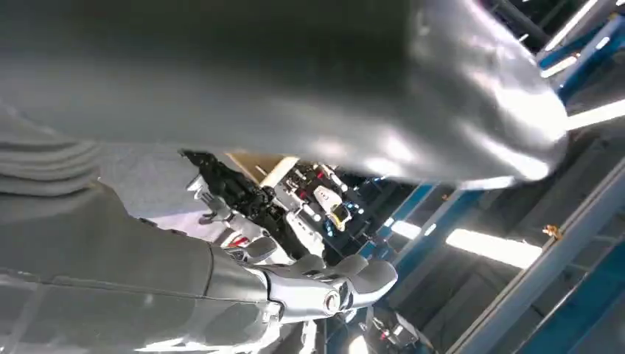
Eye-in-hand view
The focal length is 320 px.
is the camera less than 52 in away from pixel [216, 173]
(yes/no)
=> no
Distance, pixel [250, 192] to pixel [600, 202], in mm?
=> 2286 mm
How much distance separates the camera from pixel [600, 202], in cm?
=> 204.3 cm
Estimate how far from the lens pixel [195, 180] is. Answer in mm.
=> 3441 mm
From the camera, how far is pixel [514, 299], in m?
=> 1.919 m
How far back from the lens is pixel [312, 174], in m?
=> 4.530 m
